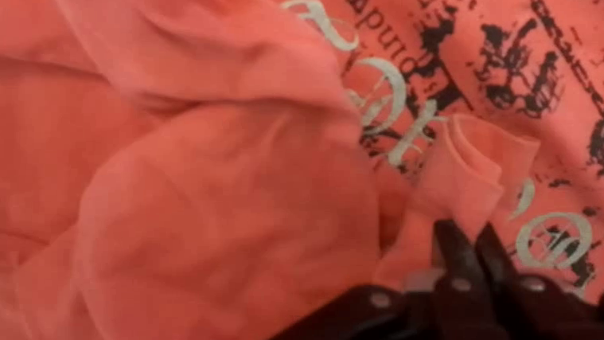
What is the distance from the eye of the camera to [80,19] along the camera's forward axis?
0.521 feet

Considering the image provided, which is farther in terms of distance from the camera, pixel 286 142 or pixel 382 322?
pixel 286 142

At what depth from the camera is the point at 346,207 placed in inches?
7.13

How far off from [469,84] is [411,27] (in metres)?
0.025

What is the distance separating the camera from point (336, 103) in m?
0.164

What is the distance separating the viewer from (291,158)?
0.174m

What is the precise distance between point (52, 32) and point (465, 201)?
12.9 cm

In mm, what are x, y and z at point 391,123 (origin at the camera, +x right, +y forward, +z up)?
(28, 184, 15)

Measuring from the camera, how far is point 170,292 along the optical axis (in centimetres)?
17.2

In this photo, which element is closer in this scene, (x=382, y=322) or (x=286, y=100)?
(x=382, y=322)

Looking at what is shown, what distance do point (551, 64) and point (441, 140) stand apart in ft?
0.138

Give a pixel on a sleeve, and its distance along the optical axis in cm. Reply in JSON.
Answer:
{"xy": [477, 171], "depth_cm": 16.5}

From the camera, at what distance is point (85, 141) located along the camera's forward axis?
0.190 meters

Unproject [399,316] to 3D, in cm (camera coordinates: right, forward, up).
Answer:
(2.0, 11.6, -3.0)

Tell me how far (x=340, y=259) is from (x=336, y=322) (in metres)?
0.074

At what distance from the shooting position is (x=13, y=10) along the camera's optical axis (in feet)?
0.576

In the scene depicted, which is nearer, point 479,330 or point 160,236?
point 479,330

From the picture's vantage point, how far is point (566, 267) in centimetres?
19.9
